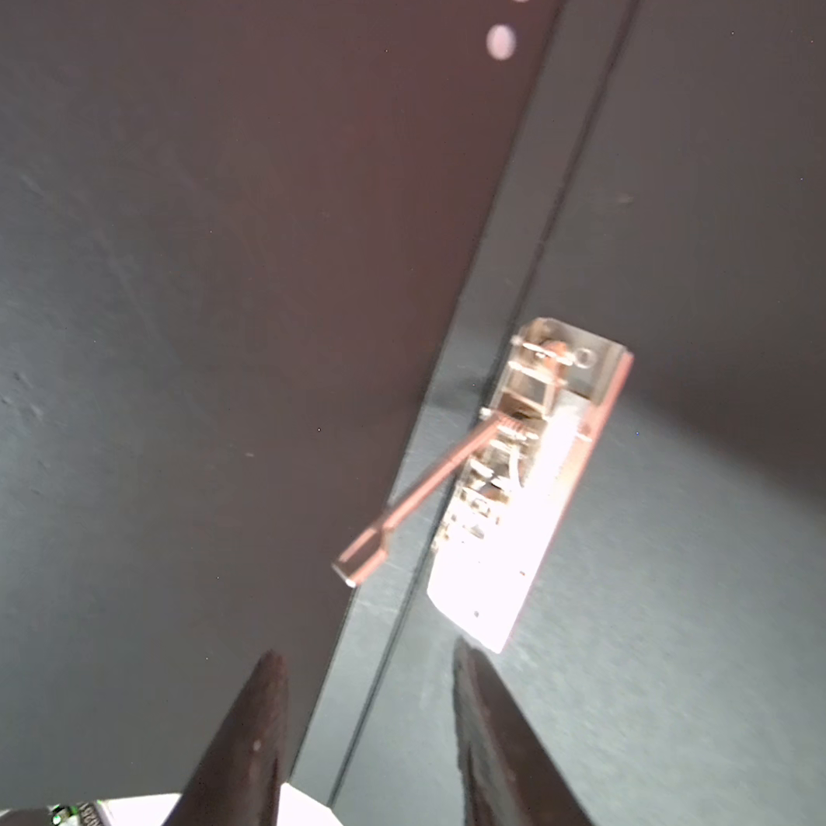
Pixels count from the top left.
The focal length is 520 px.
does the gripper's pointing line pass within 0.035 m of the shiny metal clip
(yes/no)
No.
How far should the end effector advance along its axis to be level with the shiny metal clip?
0.071 m.
